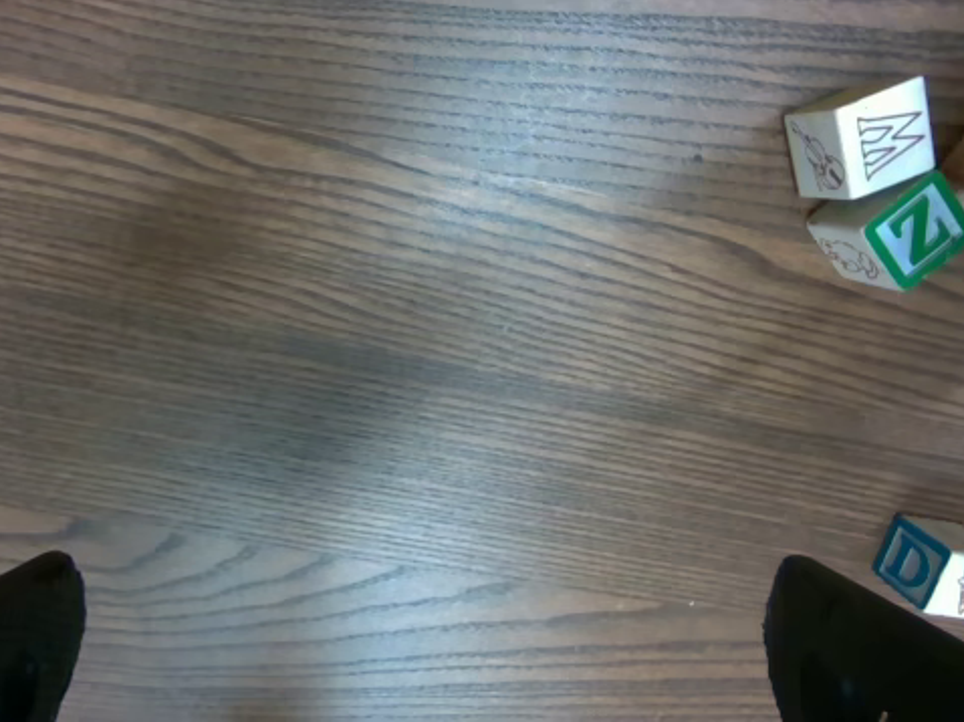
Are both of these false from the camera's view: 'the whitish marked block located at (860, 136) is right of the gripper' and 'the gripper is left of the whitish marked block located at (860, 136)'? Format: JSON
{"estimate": "no"}
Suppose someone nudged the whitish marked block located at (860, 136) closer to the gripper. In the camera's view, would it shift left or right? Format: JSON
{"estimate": "left"}
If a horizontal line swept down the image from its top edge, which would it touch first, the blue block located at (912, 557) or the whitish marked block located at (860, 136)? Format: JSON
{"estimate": "the whitish marked block"}
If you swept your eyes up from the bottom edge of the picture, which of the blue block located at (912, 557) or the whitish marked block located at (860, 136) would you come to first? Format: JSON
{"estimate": "the blue block"}
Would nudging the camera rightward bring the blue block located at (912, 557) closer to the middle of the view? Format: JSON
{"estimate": "yes"}
